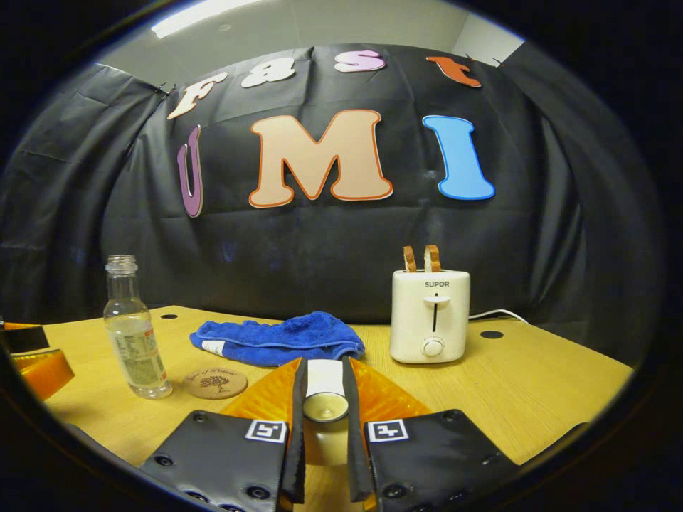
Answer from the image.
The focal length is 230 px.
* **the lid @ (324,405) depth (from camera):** 99 millimeters.
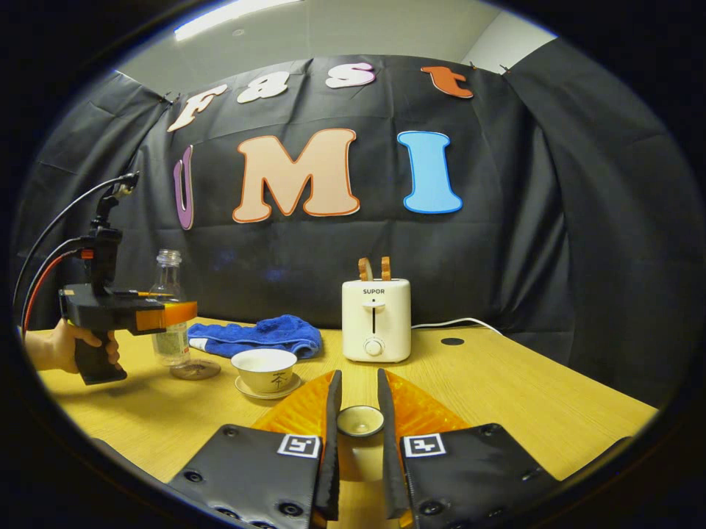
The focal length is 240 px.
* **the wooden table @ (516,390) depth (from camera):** 223 millimeters.
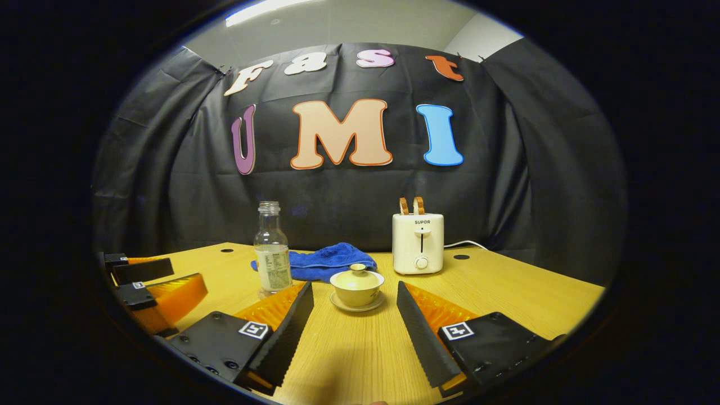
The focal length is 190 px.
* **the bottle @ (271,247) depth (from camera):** 272 millimeters.
